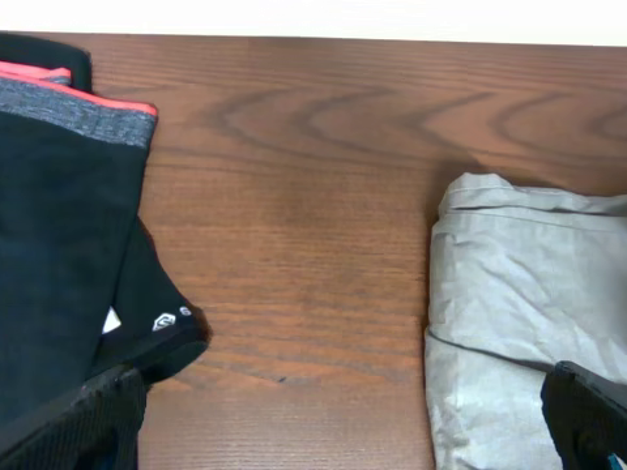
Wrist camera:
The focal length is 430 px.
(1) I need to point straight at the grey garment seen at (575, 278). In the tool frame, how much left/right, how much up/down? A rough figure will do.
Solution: right 0.20 m / down 0.12 m
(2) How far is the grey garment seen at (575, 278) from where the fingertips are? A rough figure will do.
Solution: 0.34 m
